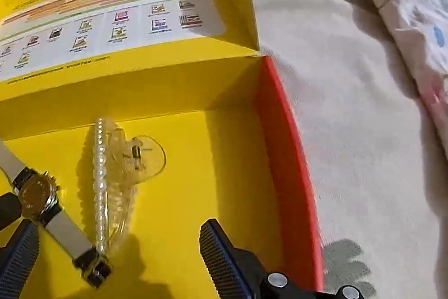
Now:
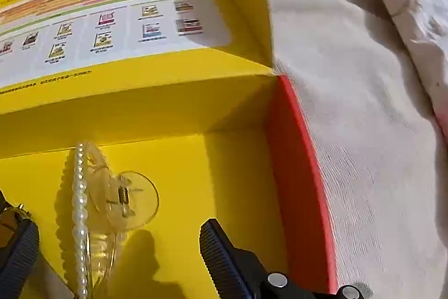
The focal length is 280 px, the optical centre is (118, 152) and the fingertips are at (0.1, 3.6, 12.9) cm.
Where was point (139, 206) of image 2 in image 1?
[149, 162]
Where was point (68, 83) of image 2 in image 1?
[90, 67]
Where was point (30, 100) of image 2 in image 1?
[57, 81]
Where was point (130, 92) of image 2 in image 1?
[142, 72]
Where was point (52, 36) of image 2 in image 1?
[75, 31]
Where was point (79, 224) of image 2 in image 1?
[99, 179]
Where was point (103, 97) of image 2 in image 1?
[119, 77]
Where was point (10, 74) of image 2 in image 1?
[38, 62]
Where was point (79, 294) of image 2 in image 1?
[96, 243]
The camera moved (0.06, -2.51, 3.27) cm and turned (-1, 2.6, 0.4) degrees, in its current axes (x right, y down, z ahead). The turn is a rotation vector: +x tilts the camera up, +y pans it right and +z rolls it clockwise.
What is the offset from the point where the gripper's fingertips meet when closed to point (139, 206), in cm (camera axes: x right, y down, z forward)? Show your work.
Same point in image 1: (149, 162)
Lens distortion: small
Without the rotation = (149, 162) rotated by (1, -2.6, -0.4) degrees = (136, 157)
Disparity in y = 157 - 206 = -49 px
Pixels from centre = 157 - 152 = 5 px
Depth = (focal length * move down - pixels from centre * move ahead) / disparity = (280 * (-2.51) - 5 * 3.27) / (-49) = (-702.8 - 16.35) / (-49) = -719.15 / (-49) = 14.7 cm
Right of the camera = (x - centre x) * depth / focal length = (139 - 118) * 14.7 / 280 = 1.1 cm
Down from the camera = (y - centre y) * depth / focal length = (206 - 152) * 14.7 / 280 = 2.8 cm
Offset = (right, down, depth) - fingertips = (1.1, 2.8, 14.7) - (0.1, 3.6, 12.9) = (1.0, -0.8, 1.8) cm
Would closing now pinch that exact spot? no
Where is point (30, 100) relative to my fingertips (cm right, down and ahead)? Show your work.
Same point in image 1: (57, 81)
Lens distortion: small
Without the rotation = (57, 81) rotated by (1, -2.6, -0.4) degrees = (43, 75)
Disparity in y = 75 - 100 = -25 px
Pixels from centre = 75 - 152 = -77 px
Depth = (focal length * move down - pixels from centre * move ahead) / disparity = (280 * (-2.51) - (-77) * 3.27) / (-25) = (-702.8 - (-251.79)) / (-25) = -451.01 / (-25) = 18.0 cm
Right of the camera: about -5.9 cm
Down from the camera: about -3.5 cm
Offset = (right, down, depth) - fingertips = (-5.9, -3.5, 18.0) - (0.1, 3.6, 12.9) = (-6.0, -7.1, 5.1) cm
Would closing now pinch that exact spot? no
